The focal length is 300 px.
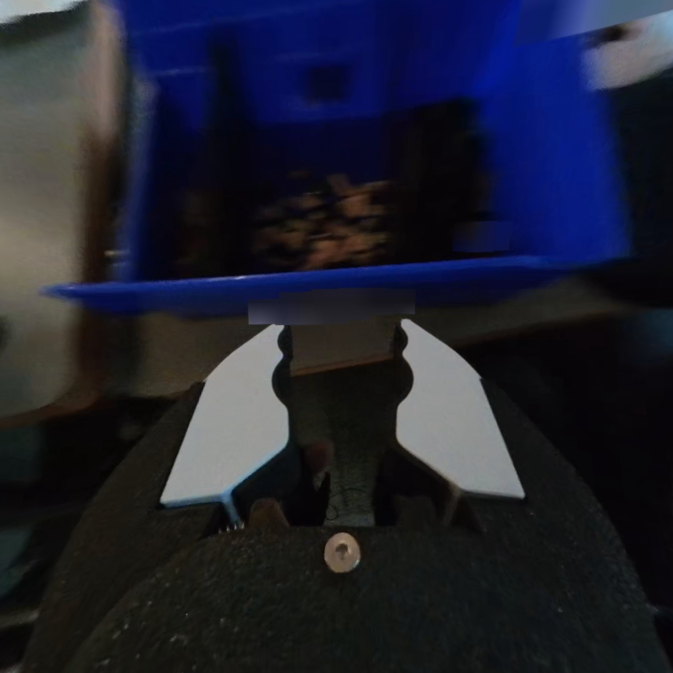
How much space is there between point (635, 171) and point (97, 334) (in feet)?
1.407

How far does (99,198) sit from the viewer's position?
274mm

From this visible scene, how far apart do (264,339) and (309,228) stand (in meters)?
0.172

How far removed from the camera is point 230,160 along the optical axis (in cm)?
23.5

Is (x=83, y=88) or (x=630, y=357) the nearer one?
(x=630, y=357)

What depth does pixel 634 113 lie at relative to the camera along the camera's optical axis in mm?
231

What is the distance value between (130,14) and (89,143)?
11.1 centimetres

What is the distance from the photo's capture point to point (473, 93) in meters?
0.258

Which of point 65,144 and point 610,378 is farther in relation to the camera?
point 65,144

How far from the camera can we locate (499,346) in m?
0.285

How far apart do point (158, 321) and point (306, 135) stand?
0.706 ft

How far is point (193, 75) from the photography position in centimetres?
25.2

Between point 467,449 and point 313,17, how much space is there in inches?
11.50

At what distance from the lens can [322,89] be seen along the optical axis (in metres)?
0.261

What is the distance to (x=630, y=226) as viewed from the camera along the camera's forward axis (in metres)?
0.211

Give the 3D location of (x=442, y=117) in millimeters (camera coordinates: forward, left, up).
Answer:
(260, -91, 185)

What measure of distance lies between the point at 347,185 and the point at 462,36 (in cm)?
12.7

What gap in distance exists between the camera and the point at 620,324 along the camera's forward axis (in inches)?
10.49

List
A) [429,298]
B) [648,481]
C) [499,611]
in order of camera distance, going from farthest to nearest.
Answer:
[648,481] > [429,298] > [499,611]

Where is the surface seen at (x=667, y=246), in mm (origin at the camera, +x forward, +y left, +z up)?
(203, -228, 61)

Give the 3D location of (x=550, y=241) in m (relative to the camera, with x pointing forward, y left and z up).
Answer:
(0.172, -0.123, 0.054)

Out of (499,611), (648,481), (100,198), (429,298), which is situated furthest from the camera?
(100,198)

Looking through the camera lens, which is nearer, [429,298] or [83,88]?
[429,298]
